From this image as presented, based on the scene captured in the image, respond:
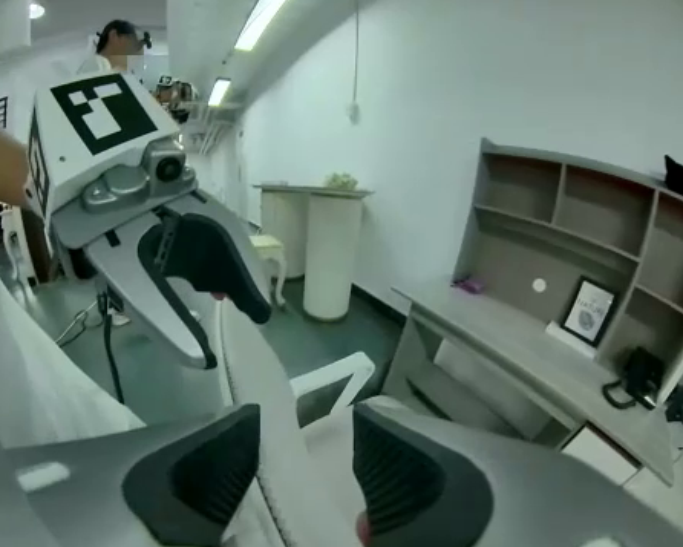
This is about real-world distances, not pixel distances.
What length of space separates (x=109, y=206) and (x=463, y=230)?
1.19 metres

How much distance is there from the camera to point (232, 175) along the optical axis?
479.8 centimetres

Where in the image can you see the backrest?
[274, 437]

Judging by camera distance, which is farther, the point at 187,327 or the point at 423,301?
the point at 423,301

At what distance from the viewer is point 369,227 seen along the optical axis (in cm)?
154.3

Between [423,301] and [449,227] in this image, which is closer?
[423,301]

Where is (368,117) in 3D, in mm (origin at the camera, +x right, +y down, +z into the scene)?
(202, -1024, 1398)

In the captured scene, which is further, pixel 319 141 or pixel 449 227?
pixel 319 141

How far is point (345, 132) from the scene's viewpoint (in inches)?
62.82

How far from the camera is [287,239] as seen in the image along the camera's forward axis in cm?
173.2

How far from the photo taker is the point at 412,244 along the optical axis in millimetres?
1281

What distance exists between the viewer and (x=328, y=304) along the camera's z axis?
1345 millimetres

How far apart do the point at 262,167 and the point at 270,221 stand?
188.7 cm

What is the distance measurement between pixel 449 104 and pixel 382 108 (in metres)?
0.47

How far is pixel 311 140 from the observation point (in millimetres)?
1966

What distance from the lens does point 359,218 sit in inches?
49.40

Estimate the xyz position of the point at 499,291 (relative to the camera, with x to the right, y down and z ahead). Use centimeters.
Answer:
(68.4, 6.9, 92.4)

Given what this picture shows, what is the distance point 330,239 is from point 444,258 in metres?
0.59
